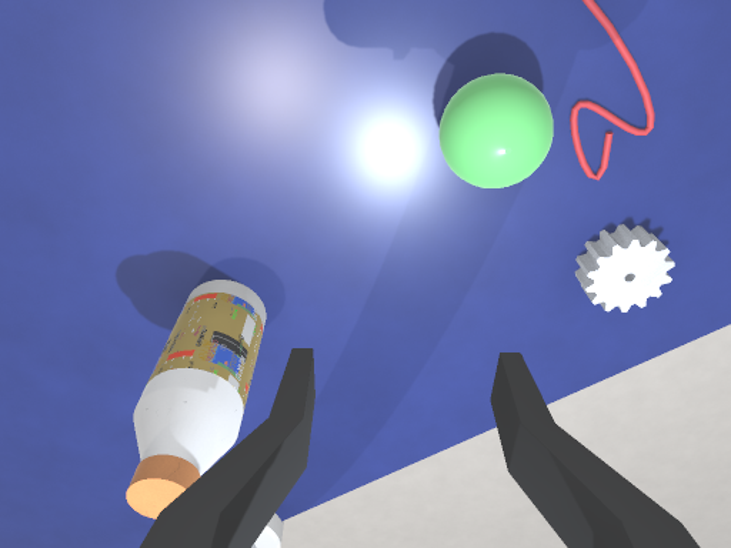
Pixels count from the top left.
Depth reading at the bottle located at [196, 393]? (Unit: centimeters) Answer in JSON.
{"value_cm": 26.5}
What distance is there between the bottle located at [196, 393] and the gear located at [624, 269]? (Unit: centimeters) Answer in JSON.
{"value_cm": 25.9}
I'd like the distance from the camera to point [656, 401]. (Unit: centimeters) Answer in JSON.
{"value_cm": 145.6}
